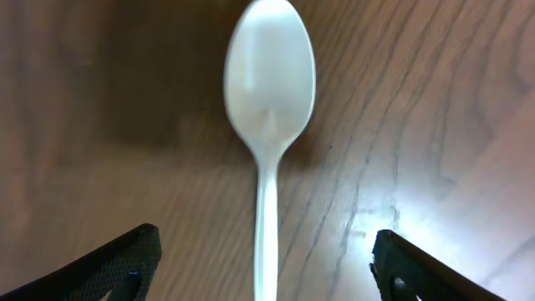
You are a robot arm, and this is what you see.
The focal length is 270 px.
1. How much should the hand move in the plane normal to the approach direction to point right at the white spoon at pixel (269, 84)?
right 0.2 cm, up 4.8 cm
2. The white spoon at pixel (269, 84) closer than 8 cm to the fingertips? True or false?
true
